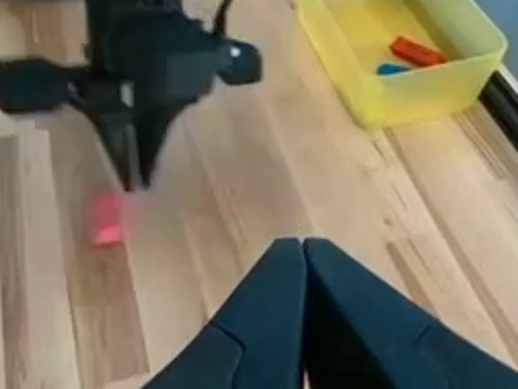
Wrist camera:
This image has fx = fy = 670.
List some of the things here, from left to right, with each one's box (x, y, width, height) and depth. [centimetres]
red block: [88, 191, 37, 56]; 49.9 cm
red block: [391, 37, 55, 31]; 61.7 cm

